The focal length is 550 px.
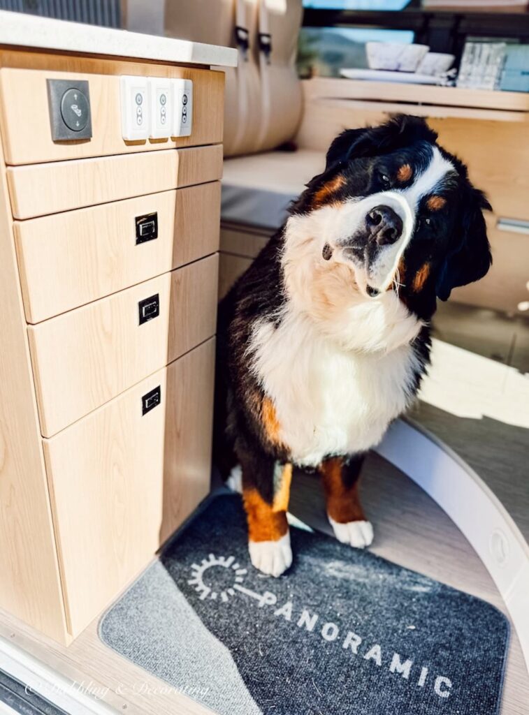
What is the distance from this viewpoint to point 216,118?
1197mm

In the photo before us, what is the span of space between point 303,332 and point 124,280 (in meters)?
0.40

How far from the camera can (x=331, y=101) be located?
1708 mm

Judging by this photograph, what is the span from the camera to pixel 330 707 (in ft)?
3.72

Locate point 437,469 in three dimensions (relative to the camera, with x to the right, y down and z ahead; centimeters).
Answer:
(53, 34, 168)

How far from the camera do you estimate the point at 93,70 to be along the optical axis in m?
0.86

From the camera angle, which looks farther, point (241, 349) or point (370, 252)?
point (241, 349)

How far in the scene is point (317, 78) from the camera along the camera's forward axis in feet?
7.69

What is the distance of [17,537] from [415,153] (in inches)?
44.1

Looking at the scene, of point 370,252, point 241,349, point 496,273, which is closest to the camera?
point 370,252

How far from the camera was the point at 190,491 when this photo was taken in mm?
1527

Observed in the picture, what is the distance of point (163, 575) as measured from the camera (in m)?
1.38

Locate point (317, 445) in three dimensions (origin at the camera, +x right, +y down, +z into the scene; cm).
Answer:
(13, 21, 132)

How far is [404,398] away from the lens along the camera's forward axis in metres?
1.32

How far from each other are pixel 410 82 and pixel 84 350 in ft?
4.17

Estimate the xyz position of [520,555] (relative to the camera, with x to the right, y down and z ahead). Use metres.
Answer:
(0.61, 0.48, 1.32)

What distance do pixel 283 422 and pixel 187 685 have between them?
59cm

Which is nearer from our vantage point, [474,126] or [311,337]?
[311,337]

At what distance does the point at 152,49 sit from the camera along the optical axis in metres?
0.93

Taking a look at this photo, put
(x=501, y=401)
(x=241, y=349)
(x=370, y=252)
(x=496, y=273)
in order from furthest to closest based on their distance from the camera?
(x=496, y=273)
(x=501, y=401)
(x=241, y=349)
(x=370, y=252)

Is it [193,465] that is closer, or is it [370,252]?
[370,252]

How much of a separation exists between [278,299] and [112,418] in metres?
0.44

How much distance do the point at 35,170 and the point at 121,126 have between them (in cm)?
20
